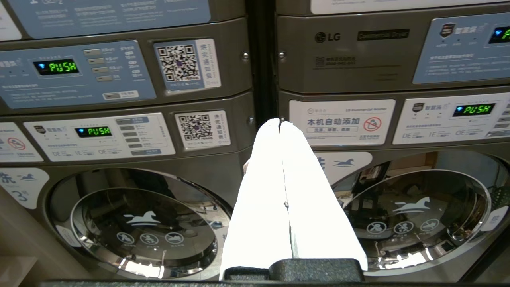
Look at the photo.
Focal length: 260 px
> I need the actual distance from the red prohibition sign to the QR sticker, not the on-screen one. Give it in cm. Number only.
35.3
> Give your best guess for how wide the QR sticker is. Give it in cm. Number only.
10.4
